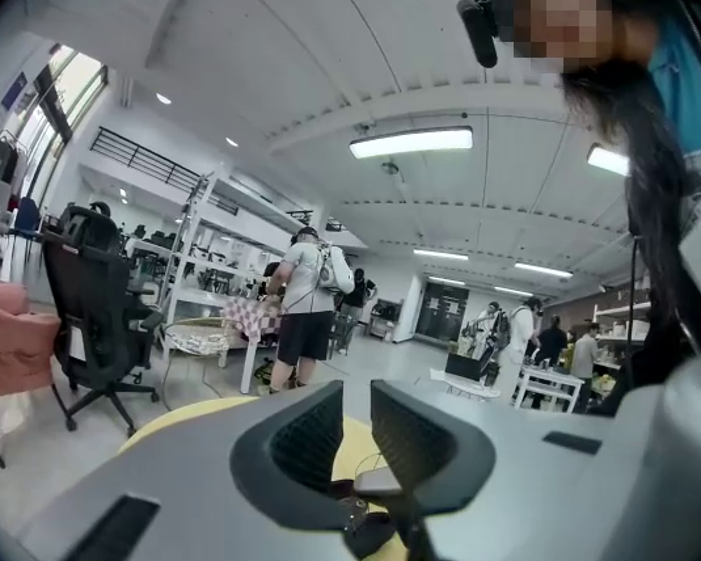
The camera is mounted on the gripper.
Input: How far into the scene is the point at (x=409, y=106), counting from the camera, in feet?
Output: ~4.4 feet.
Input: The point at (x=312, y=184) is less than 20 feet from camera, true? Write 1 for yes and 0 for no.
Output: 1
Input: Range to the point at (x=435, y=168), in feet?
Output: ~7.2 feet.
Input: Is the point at (x=494, y=186) nearer than 12 feet to the camera or not? Write 1 for yes and 0 for no.
Output: 1
